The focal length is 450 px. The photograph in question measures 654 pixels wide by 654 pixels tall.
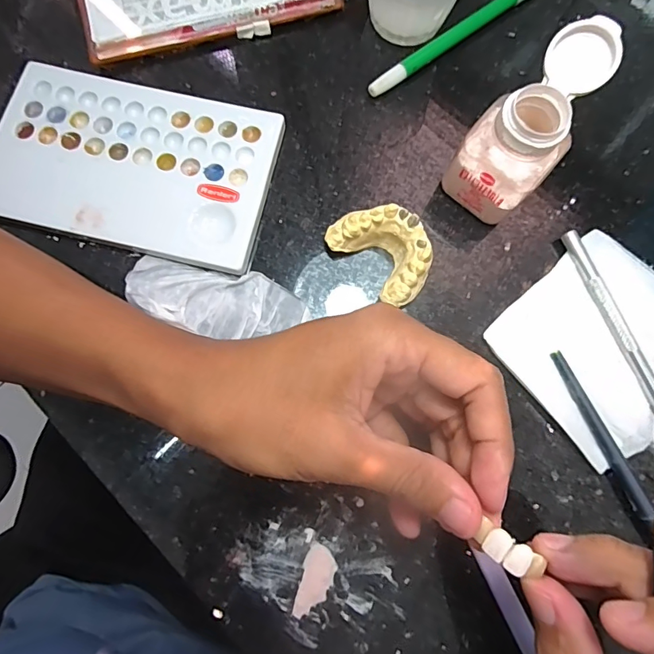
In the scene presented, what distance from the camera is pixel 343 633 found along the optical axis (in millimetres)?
218

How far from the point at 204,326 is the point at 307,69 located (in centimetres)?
16.5

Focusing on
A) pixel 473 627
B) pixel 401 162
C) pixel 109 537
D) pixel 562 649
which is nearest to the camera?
pixel 562 649

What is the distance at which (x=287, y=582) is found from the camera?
8.67 inches

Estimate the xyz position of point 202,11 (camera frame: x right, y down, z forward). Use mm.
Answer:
(-74, -187, 249)

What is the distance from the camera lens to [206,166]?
0.783 ft

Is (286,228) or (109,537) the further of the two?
(109,537)

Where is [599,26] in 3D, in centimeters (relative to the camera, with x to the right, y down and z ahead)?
(11.4, -12.8, 18.1)

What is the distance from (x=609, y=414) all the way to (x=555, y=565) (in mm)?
109

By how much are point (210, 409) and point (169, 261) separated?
108 millimetres

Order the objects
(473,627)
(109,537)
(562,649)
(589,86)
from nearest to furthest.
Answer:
1. (562,649)
2. (589,86)
3. (473,627)
4. (109,537)

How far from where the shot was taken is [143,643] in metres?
0.356

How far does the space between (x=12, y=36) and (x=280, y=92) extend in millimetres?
168

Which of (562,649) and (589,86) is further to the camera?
(589,86)

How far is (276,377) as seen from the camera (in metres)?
0.166

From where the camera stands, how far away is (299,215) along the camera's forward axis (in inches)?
9.71

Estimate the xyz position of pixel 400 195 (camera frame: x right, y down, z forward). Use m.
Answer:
(0.041, -0.076, 0.249)

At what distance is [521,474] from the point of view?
0.753ft

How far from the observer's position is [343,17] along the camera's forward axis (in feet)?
0.868

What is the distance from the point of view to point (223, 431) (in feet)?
0.540

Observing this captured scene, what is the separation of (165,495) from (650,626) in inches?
7.52

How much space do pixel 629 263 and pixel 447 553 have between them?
6.85 inches

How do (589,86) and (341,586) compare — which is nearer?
(589,86)
